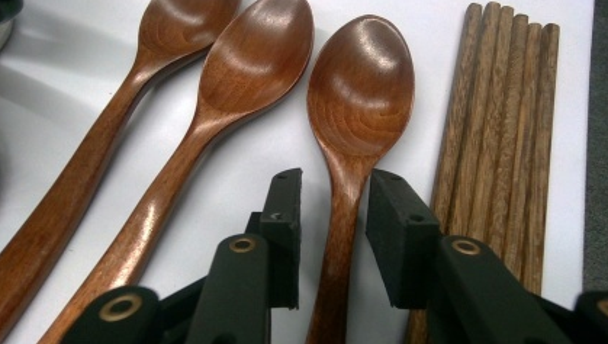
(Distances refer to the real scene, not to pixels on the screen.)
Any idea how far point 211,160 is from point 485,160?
about 10.7 centimeters
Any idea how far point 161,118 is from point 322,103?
about 7.0 centimeters
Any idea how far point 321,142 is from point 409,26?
about 10.0 centimeters
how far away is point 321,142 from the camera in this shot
about 10.3 centimeters
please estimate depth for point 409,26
about 16.1 centimeters
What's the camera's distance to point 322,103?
about 11.0 centimeters
